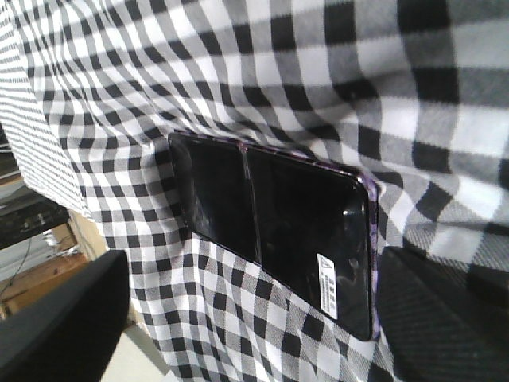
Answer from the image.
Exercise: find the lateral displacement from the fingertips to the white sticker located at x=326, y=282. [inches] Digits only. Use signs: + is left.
-1.1

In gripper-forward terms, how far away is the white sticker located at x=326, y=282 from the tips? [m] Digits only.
0.031

